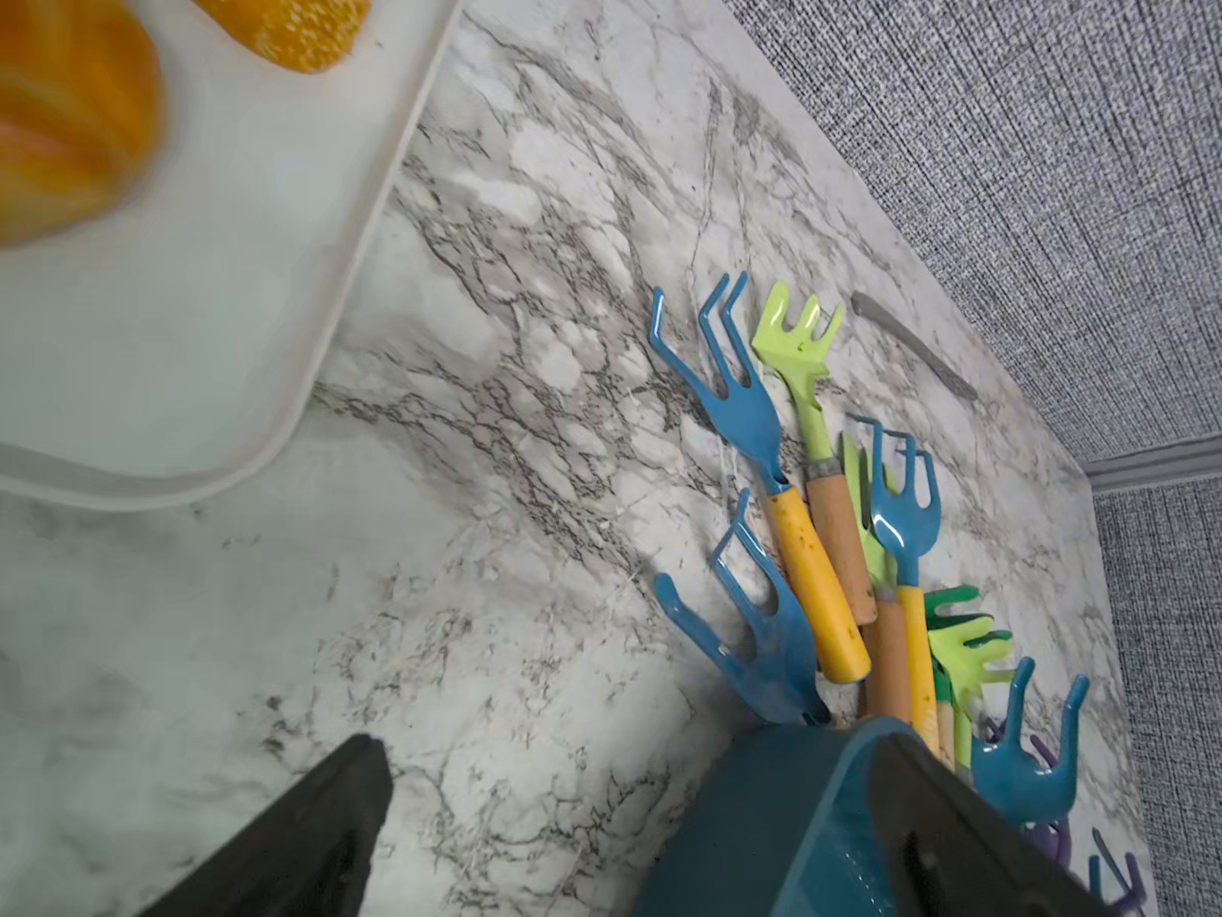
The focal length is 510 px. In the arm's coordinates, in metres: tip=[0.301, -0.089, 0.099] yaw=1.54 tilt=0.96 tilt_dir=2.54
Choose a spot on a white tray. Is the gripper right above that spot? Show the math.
White tray: at (92, 367)
Going straight down, the gripper lands at: (448, 705)
Error right in the image ≈ -0.100 m
Error up in the image ≈ 0.081 m
Image right, in the arm's axes = (cos(yaw), sin(yaw)) = (cos(1.54), sin(1.54)) = (0.031, 1.000)
Image up, in the arm's axes = (-sin(yaw), cos(yaw)) = (-1.000, 0.031)
Move = error right · image right + error up · image up = -0.100 · (0.031, 1.000) + 0.081 · (-1.000, 0.031) = (-0.084, -0.097) m
Target = tip + move = (0.301, -0.089) + (-0.084, -0.097) = (0.217, -0.186) m
Length of the move = √((-0.084)² + (-0.097)²) = 0.128 m
Lined up (within 0.02 m)? 0.128 ≥ 0.02, so no
